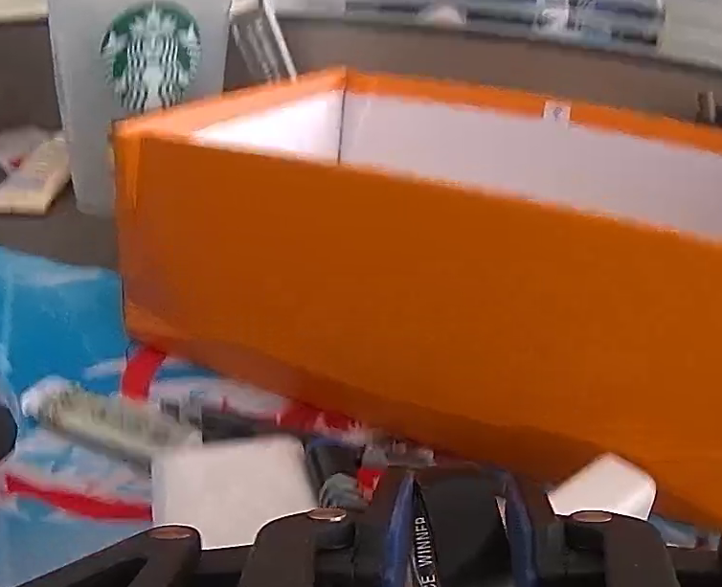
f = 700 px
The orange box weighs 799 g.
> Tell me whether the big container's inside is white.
Yes, it's white
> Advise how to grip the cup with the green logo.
Gently, without squeezing its sides
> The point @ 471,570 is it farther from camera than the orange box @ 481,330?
No.
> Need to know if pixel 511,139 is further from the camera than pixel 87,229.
No.
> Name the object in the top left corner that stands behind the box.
A Starbucks cup
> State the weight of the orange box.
799 g
